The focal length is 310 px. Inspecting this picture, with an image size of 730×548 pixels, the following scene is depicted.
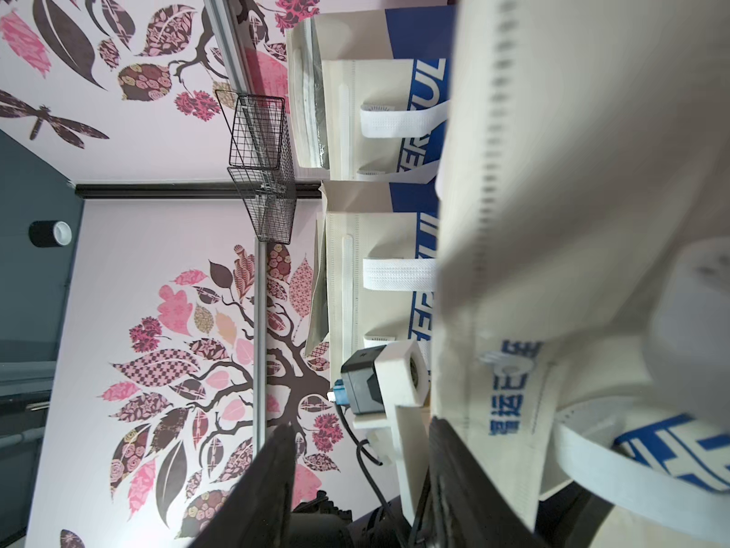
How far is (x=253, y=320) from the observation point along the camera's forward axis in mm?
824

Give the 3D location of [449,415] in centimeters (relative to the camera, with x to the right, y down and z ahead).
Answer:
(2.8, 4.4, 10.5)

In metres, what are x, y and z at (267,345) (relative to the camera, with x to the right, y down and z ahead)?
(-0.263, 0.177, 0.824)

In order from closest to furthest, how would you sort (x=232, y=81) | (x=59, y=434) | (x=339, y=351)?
1. (x=339, y=351)
2. (x=232, y=81)
3. (x=59, y=434)

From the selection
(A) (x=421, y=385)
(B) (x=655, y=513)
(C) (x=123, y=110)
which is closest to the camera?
(B) (x=655, y=513)

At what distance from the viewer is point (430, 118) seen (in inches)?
11.24

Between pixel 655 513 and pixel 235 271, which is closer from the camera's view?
pixel 655 513

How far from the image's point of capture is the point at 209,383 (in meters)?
0.782

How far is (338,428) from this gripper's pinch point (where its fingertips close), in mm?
783

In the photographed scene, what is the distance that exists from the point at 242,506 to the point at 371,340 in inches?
10.12

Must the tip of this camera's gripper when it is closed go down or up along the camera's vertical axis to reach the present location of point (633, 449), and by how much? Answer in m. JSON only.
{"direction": "down", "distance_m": 0.023}

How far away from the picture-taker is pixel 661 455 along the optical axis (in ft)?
0.422

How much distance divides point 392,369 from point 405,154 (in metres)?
0.251

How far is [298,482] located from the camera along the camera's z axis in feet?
2.530

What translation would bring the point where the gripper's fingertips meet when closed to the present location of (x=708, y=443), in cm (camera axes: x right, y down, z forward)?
(12.1, 0.8, 1.5)

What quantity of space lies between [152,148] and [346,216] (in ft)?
2.276

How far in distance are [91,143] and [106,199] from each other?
0.665ft

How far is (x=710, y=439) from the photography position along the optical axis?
11.1cm

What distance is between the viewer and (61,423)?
2.352ft

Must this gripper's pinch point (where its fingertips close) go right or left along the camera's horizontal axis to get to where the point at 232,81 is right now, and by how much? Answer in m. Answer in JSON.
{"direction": "left", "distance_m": 0.234}

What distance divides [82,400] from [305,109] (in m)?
0.841

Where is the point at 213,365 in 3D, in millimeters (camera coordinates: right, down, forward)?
(-391, 218, 791)

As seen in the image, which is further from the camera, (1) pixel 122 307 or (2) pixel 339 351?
(1) pixel 122 307

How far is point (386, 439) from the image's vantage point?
7.67 inches

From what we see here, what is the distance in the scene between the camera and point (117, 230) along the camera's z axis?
2.699ft

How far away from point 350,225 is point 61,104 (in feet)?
2.314

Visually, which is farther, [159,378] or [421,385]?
[159,378]
